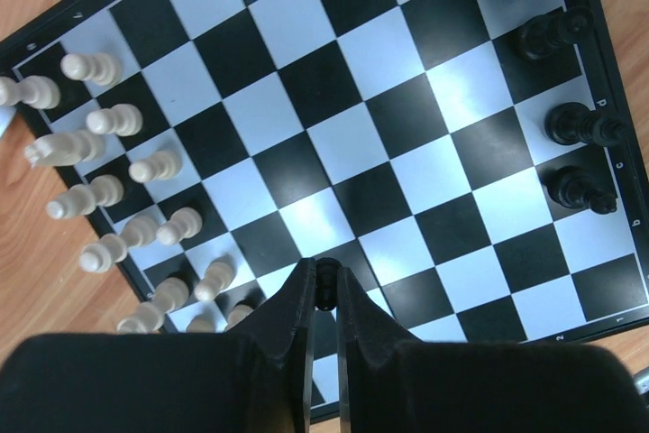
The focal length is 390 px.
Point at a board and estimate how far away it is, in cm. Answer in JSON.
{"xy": [409, 171], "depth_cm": 19.7}
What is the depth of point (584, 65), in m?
0.174
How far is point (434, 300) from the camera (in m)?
0.218
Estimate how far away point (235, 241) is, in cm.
22.0
